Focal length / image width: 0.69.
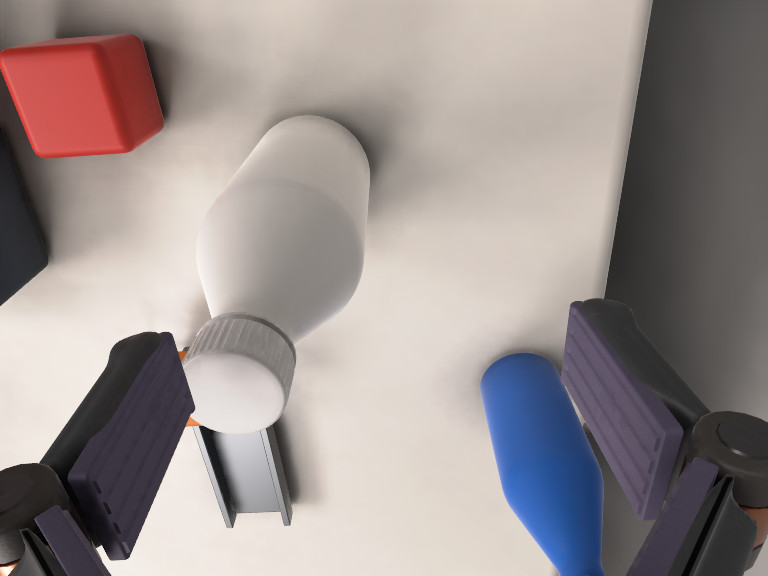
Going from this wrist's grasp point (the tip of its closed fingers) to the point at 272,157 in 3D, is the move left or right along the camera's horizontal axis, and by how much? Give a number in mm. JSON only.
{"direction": "left", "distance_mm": 46}

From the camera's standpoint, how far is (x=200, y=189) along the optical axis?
33.0 centimetres

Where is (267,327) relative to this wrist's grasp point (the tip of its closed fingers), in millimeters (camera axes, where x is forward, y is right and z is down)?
(23, -32, -5)

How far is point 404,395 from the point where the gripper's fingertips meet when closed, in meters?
0.287

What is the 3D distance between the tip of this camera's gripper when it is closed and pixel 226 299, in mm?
65

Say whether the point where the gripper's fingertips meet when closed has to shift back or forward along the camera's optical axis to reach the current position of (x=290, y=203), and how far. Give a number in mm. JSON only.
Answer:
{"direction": "forward", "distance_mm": 64}

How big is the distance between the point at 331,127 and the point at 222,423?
0.186 meters

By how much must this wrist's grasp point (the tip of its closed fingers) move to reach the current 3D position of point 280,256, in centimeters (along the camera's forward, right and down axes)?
(4.9, -3.4, -2.8)

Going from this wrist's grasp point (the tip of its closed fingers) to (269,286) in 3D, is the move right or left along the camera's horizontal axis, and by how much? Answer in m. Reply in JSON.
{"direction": "left", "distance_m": 0.036}

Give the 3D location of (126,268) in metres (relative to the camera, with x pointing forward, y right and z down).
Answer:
(0.358, -0.173, -0.013)

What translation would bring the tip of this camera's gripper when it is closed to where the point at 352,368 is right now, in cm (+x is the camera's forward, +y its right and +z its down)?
(26.5, -2.1, 4.4)

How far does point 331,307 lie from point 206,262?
1.93 inches

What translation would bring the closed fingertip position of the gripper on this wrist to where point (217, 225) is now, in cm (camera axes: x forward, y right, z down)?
(6.5, -6.0, -4.0)

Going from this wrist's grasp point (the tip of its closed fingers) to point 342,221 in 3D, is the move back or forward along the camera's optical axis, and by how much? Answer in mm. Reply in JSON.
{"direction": "forward", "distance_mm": 75}

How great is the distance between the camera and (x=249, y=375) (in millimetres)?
148

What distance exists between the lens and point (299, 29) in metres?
0.285

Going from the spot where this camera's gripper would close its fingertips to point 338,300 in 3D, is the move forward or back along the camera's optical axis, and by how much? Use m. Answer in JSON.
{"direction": "forward", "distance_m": 0.074}

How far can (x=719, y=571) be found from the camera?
3.01 inches

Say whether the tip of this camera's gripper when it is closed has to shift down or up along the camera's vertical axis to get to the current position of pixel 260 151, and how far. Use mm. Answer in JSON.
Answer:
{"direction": "up", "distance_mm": 81}
